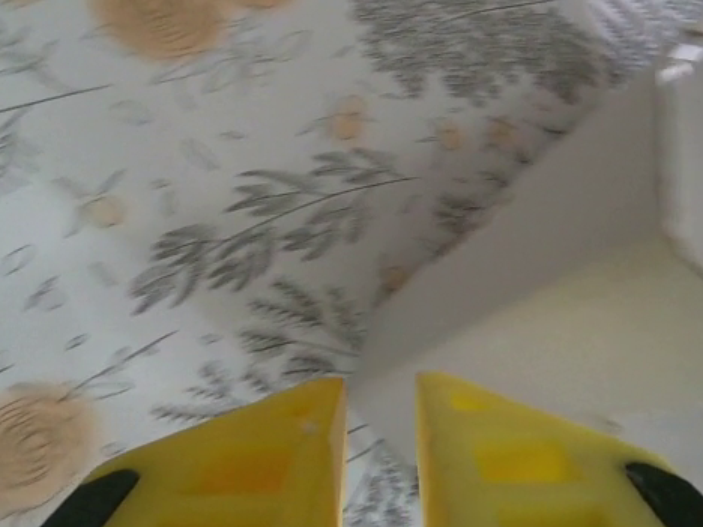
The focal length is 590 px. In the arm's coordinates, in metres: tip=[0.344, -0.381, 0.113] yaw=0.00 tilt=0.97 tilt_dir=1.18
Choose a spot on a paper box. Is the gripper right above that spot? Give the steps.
Paper box: pixel (604, 298)
Going straight down, the gripper lands at: (230, 424)
Offset right in the image ≈ 0.024 m
Offset up in the image ≈ 0.014 m
Image right, in the arm's axes = (cos(yaw), sin(yaw)) = (cos(0.00), sin(0.00)) = (1.000, 0.000)
Image up, in the arm's axes = (-sin(yaw), cos(yaw)) = (0.000, 1.000)
Move = offset right × image right + offset up × image up = 0.024 × (1.000, 0.000) + 0.014 × (0.000, 1.000) = (0.024, 0.014) m
New position = tip + move = (0.344, -0.381) + (0.024, 0.014) = (0.368, -0.367) m
Distance to move = √(0.024² + 0.014²) = 0.028 m
Lined up (within 0.02 m)? 0.028 ≥ 0.02, so no
